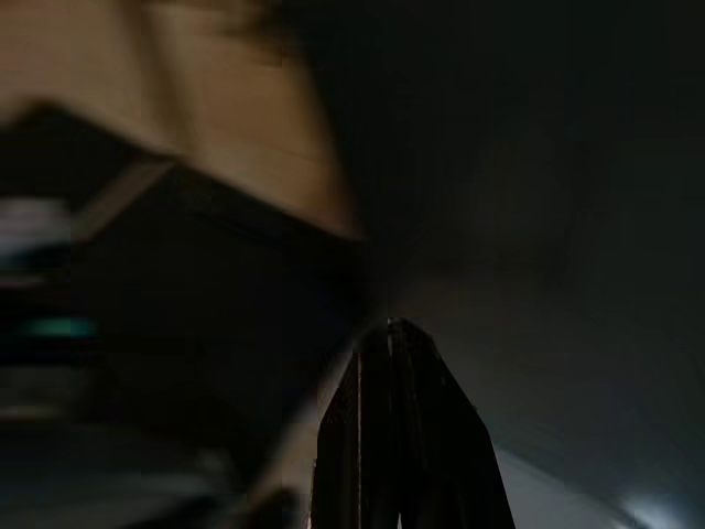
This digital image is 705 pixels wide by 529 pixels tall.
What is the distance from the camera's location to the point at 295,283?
2.882ft

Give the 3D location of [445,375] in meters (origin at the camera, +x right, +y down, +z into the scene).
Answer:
(0.018, 0.023, 0.085)

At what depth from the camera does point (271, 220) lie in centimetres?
96.3

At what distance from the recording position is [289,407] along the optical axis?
0.817m

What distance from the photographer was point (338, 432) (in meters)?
0.078

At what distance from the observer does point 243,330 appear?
856 millimetres

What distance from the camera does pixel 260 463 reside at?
78.5cm

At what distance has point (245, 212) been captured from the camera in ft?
3.261

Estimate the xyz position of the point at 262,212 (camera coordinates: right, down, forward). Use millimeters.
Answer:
(-199, -99, 985)

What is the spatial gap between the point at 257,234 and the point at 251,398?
336 mm

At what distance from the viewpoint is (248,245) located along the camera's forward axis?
3.074ft

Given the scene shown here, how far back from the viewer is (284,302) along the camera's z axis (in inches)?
34.02

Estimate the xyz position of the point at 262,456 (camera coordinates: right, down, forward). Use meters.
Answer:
(-0.160, 0.356, 0.790)
